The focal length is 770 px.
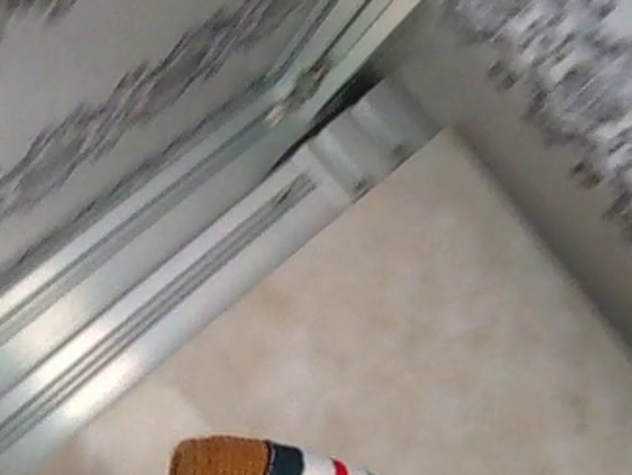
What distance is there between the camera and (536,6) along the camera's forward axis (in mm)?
339

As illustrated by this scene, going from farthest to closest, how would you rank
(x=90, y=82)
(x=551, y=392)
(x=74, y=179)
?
1. (x=551, y=392)
2. (x=74, y=179)
3. (x=90, y=82)

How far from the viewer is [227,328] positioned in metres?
0.33

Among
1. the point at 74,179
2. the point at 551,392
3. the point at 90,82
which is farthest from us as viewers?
the point at 551,392

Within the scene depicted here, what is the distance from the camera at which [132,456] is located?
301mm

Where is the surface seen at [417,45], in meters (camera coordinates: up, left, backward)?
(0.093, -0.048, -0.394)

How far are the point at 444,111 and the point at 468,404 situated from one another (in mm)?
147

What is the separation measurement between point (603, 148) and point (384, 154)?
9.9cm

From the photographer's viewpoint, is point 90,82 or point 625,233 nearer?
point 90,82

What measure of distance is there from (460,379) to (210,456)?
0.950ft

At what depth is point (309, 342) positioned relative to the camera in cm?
34.6

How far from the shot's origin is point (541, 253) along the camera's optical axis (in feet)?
1.34

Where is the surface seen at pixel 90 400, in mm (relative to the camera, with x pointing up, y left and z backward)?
(-68, 95, -307)

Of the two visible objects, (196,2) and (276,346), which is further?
(276,346)

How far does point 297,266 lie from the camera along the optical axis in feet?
1.16

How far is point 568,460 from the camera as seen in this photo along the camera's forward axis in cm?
38.1

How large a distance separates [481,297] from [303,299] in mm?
93

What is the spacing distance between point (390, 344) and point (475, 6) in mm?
154

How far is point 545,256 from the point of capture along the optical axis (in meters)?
0.41

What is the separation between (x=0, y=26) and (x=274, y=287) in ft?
0.70

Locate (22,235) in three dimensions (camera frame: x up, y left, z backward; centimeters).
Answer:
(0.1, 12.0, -30.2)

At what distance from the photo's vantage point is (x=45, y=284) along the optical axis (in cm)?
32.7

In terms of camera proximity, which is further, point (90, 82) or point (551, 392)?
point (551, 392)
